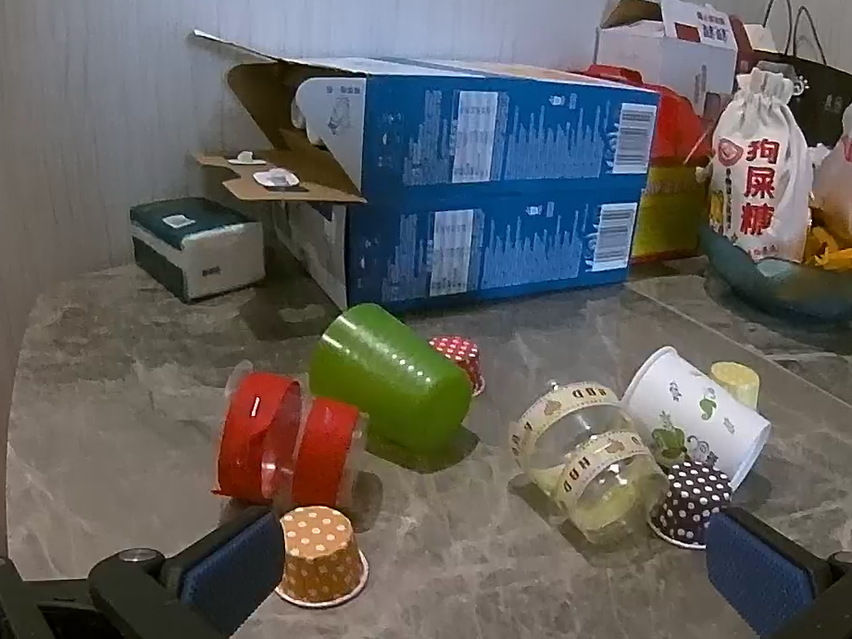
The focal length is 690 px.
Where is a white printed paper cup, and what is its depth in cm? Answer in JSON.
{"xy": [698, 412], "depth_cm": 37.4}
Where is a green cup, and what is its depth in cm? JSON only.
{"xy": [393, 374], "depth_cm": 38.6}
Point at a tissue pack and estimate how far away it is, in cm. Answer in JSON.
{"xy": [197, 246], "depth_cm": 55.6}
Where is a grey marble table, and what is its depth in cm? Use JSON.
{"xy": [476, 589], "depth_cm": 31.3}
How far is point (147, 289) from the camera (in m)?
0.59
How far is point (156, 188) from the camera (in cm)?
64.4
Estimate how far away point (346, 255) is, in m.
0.53
